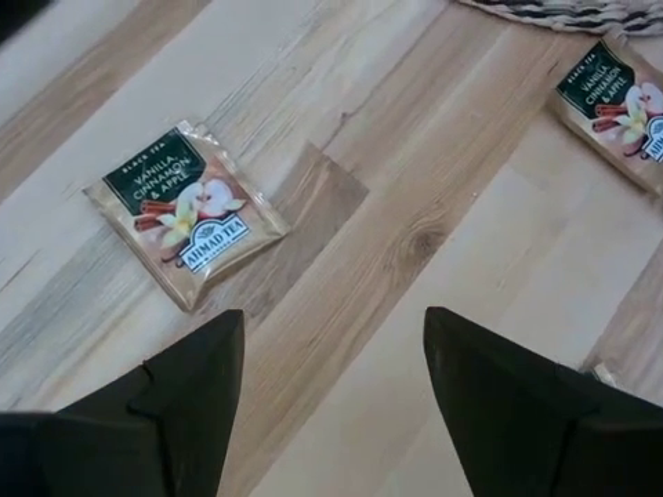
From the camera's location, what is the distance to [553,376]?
0.07m

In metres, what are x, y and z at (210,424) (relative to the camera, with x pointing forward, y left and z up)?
(0.078, 0.022, -0.032)

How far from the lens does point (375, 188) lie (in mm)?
226

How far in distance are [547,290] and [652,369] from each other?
0.06 meters

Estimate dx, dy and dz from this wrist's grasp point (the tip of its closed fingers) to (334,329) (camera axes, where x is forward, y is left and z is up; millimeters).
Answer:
(100, 0, -18)

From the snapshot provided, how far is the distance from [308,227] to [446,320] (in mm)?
127

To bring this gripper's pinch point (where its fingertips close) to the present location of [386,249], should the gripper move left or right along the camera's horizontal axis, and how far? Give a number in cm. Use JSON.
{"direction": "right", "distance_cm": 2.5}

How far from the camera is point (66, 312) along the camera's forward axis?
7.64 inches

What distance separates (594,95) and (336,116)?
139mm

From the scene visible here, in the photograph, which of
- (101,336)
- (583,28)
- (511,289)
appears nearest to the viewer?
(101,336)

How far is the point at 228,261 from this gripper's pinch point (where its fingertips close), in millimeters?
109

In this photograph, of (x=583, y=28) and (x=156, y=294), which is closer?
(x=156, y=294)

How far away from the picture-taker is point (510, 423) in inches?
2.91

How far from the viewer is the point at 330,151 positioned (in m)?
0.23

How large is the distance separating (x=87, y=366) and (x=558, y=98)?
0.27 meters

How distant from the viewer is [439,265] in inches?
8.79

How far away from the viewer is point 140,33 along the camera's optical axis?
22.5cm

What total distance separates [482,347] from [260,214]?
147mm

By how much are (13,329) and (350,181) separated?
0.17 meters

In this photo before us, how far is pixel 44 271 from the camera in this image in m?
0.20

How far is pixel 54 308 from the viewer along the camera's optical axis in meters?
0.19

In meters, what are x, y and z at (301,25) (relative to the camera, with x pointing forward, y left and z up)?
(0.239, 0.016, 0.119)

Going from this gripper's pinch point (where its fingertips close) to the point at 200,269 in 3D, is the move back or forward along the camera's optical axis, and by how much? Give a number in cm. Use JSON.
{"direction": "forward", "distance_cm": 9.3}

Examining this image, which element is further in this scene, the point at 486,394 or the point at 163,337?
the point at 163,337

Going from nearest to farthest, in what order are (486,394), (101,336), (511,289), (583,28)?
1. (486,394)
2. (101,336)
3. (511,289)
4. (583,28)

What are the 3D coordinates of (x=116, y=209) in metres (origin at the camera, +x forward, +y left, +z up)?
(0.204, 0.102, 0.019)

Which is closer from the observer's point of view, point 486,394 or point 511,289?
point 486,394
